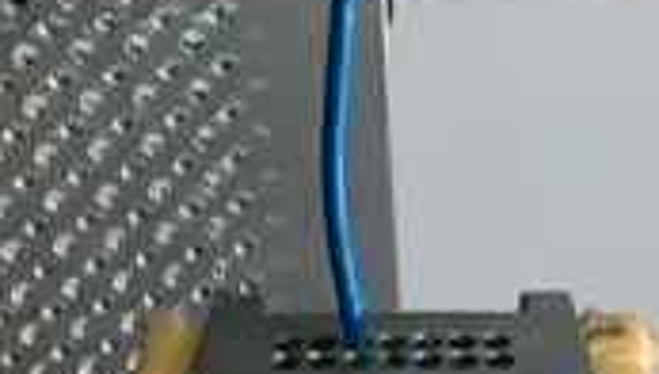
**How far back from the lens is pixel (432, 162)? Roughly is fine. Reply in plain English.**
Pixel (432, 162) is at a depth of 119 centimetres.

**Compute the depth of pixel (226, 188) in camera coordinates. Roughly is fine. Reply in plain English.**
Pixel (226, 188) lies at roughly 46 centimetres from the camera.

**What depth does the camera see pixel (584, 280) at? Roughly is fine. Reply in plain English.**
The distance between the lens and pixel (584, 280) is 129 centimetres.

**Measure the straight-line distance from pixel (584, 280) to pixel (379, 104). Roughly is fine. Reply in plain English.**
The real-world distance between pixel (584, 280) and pixel (379, 104) is approximately 89 centimetres.

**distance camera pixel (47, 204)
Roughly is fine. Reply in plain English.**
Pixel (47, 204) appears at a camera distance of 45 centimetres.

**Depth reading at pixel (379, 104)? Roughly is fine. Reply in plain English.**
Pixel (379, 104) appears at a camera distance of 45 centimetres.

